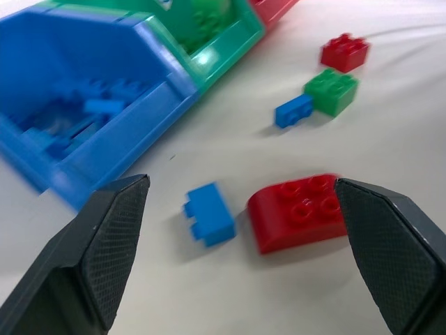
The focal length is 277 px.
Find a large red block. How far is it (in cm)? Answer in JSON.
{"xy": [299, 210], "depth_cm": 14.2}
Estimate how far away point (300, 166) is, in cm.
18.4
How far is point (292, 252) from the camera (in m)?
0.14
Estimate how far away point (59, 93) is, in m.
0.25
